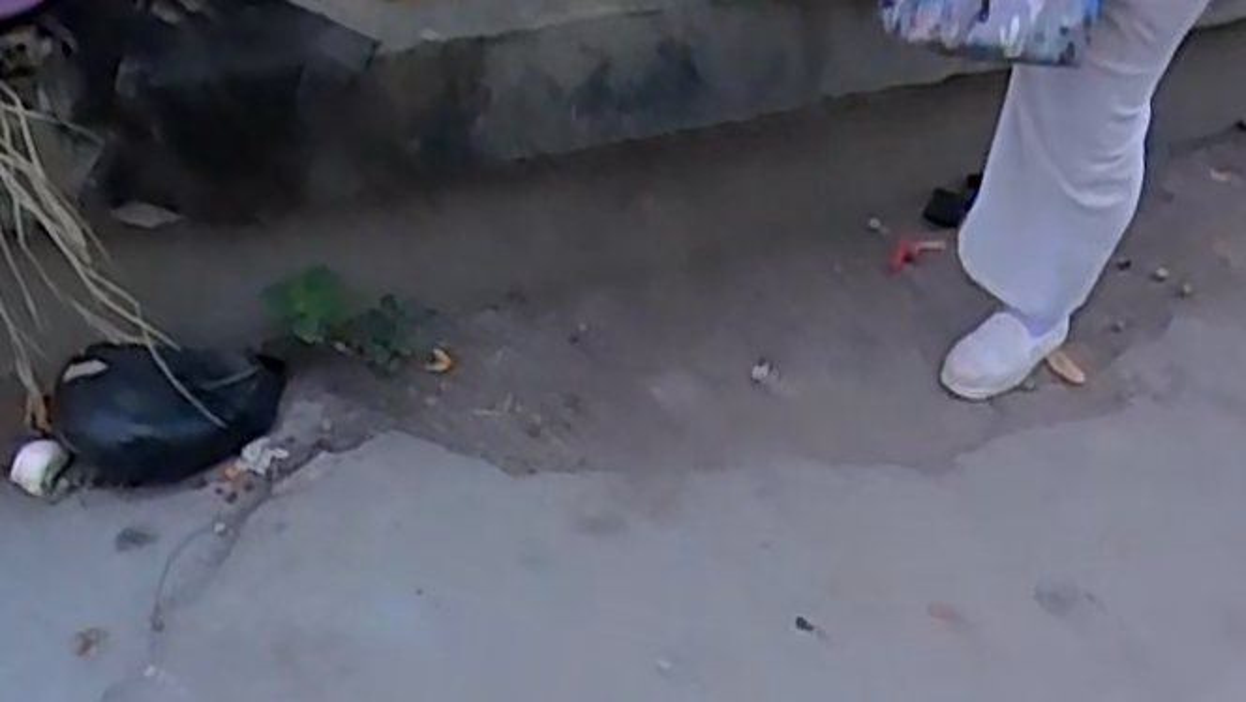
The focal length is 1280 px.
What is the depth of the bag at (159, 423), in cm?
161.2
